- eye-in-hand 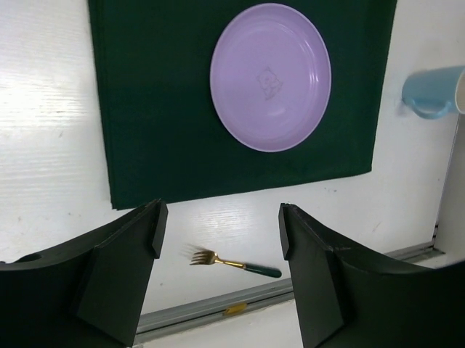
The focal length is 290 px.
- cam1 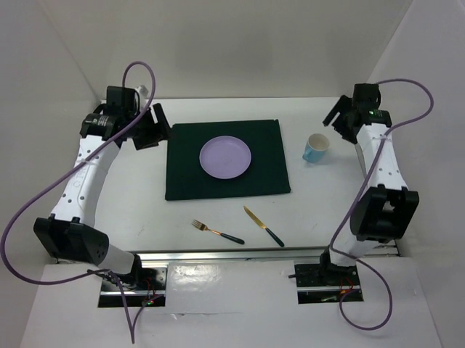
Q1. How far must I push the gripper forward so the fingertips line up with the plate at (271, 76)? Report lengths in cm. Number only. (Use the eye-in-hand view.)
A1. 29.8

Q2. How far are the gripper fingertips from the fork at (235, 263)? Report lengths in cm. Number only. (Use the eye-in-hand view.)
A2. 35.2

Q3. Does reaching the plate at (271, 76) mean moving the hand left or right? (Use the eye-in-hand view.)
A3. right

